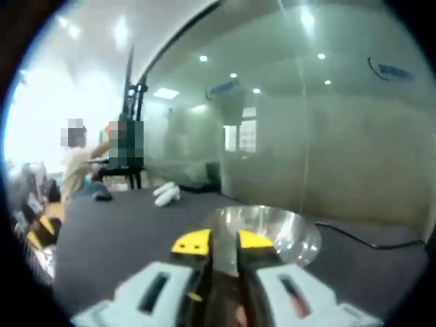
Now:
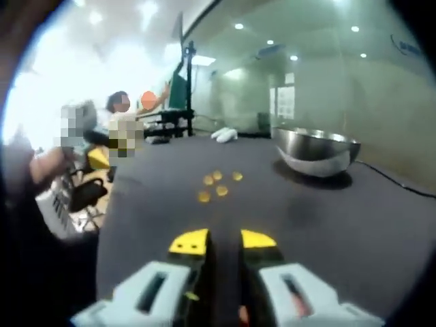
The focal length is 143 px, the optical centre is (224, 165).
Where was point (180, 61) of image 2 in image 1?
[124, 105]
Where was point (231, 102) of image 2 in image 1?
[181, 147]
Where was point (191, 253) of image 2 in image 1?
on the gripper
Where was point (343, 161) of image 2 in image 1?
hidden
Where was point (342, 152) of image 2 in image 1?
hidden
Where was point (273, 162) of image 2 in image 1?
hidden
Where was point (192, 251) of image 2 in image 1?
on the gripper
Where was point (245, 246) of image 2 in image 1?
on the gripper
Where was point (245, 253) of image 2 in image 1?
on the gripper
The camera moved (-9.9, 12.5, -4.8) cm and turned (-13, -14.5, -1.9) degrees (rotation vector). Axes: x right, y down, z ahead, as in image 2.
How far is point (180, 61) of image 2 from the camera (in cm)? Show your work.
In image 1: (124, 105)
Lens distortion: too large to triangulate
Depth ≈ 58.7 cm
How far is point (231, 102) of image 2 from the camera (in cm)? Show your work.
In image 1: (181, 147)
Lens distortion: too large to triangulate
Depth ≈ 103.5 cm
